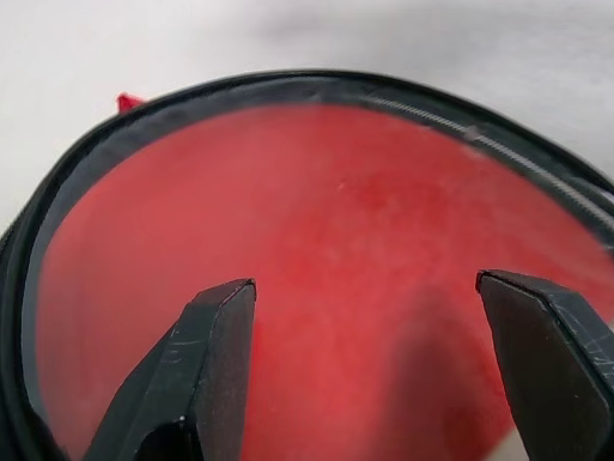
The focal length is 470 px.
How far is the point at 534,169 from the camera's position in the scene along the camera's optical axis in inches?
5.93

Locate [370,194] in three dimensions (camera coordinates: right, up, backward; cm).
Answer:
(1.9, 1.1, -14.4)

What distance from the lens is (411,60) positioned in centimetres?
21.2

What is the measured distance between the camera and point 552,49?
0.212m

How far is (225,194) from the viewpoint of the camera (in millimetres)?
141

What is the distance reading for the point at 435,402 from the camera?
0.102 metres

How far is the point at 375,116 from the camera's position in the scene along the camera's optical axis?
16.4cm

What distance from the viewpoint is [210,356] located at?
0.068 m

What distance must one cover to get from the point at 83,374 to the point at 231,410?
0.037 metres

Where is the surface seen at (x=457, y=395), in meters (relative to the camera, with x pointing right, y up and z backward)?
(0.033, -0.037, -0.103)

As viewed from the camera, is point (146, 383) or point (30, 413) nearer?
point (146, 383)

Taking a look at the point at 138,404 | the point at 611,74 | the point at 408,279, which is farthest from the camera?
the point at 611,74

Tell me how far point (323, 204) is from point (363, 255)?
0.071 ft

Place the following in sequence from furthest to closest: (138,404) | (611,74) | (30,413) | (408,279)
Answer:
(611,74) → (408,279) → (30,413) → (138,404)

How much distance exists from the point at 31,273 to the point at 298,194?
72mm

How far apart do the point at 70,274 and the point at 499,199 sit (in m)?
0.121

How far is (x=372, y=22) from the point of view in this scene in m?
0.232

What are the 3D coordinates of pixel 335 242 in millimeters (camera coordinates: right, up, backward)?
(8, -3, -132)

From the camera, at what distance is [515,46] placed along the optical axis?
216mm

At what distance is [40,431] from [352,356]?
0.064 metres

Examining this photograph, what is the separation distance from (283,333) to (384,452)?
0.035 m

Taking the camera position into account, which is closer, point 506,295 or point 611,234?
point 506,295

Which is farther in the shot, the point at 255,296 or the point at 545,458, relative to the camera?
the point at 255,296
